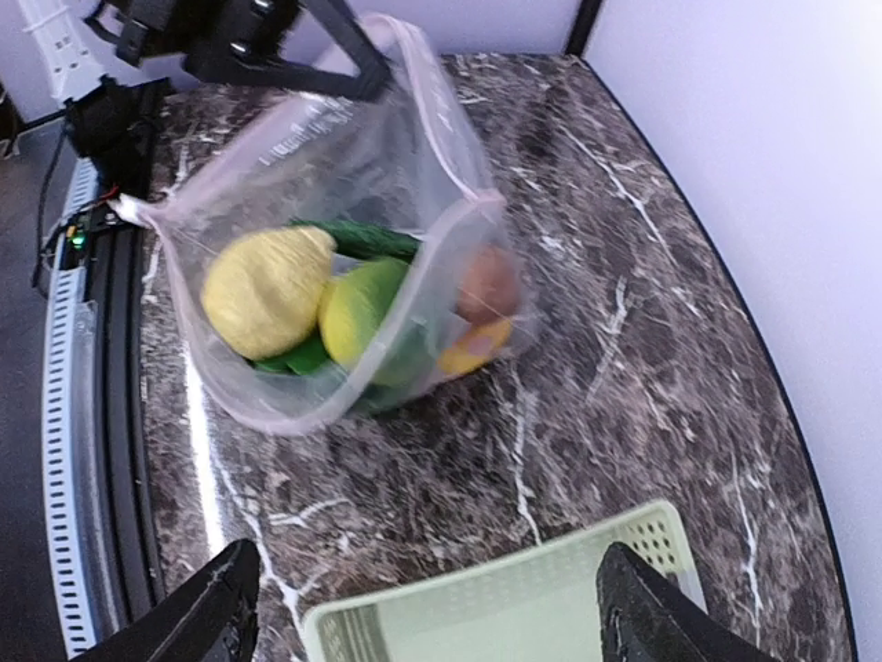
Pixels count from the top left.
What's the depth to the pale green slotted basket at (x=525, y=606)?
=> Approximately 35.5 centimetres.
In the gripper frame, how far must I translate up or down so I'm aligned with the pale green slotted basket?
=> 27.8 centimetres down.
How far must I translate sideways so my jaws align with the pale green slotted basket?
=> 8.3 centimetres to the right.
